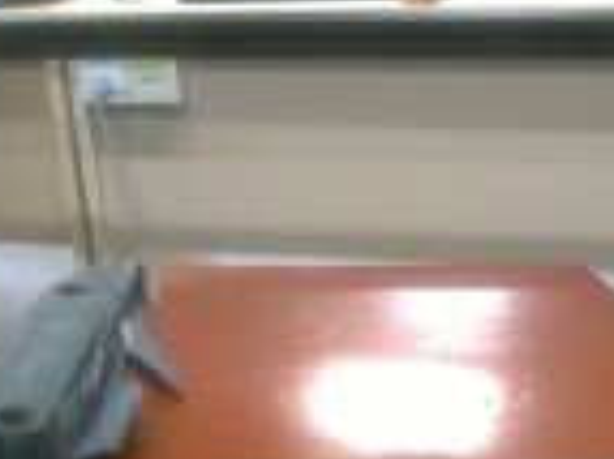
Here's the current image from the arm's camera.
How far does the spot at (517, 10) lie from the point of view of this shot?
88.9 centimetres.
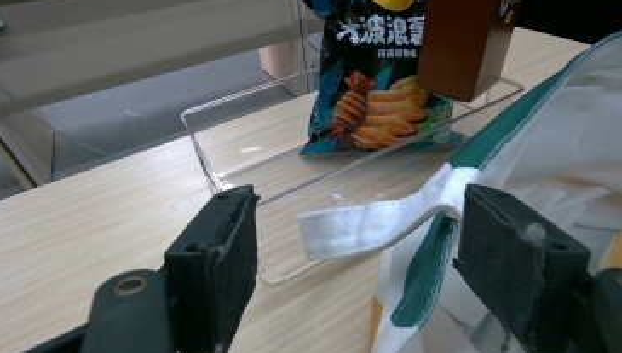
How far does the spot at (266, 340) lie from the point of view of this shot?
23.9 centimetres.
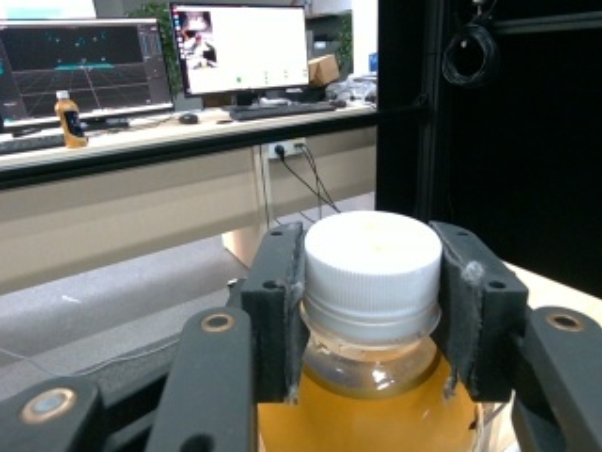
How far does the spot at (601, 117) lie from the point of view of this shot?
101.5 centimetres.
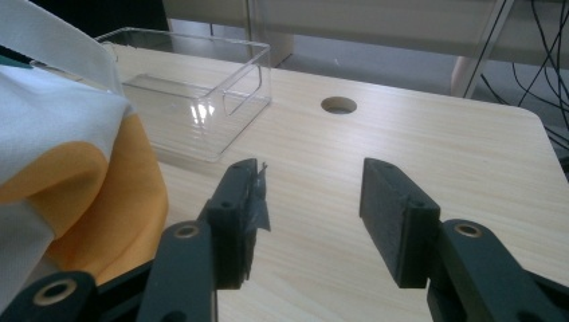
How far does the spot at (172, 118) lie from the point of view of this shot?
29.8 centimetres.
